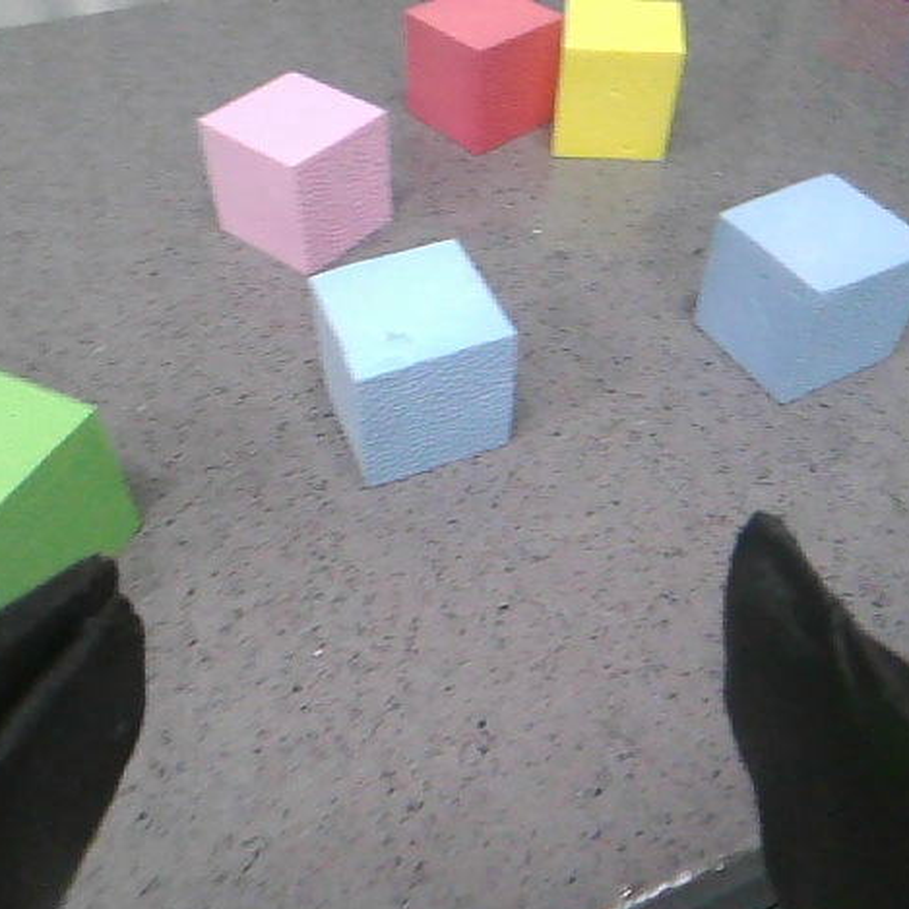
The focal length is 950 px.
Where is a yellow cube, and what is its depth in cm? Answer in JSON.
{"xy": [625, 49], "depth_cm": 47.4}
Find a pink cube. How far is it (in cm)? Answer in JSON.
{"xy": [297, 150], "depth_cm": 41.9}
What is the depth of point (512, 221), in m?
0.482
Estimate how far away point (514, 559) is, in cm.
34.1
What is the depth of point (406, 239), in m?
0.473
